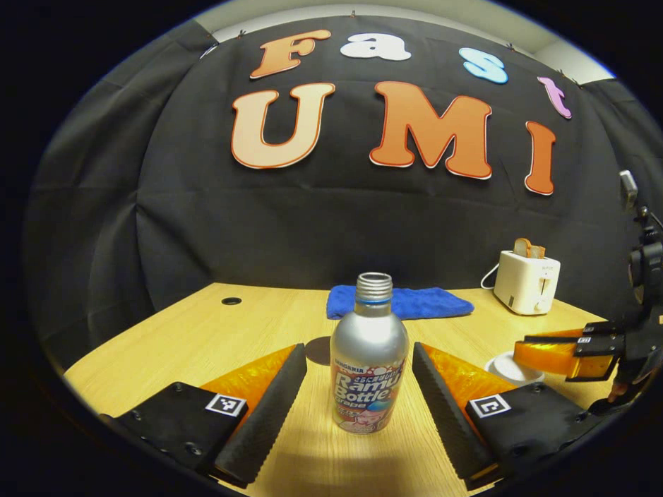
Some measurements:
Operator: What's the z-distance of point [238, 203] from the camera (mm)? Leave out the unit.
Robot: 540
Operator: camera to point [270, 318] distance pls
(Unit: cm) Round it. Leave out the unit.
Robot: 45
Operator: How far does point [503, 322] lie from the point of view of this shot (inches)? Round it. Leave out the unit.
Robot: 15
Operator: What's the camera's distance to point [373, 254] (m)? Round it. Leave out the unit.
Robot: 0.56
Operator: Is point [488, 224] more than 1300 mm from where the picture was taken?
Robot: no
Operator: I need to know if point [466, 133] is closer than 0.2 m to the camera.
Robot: no
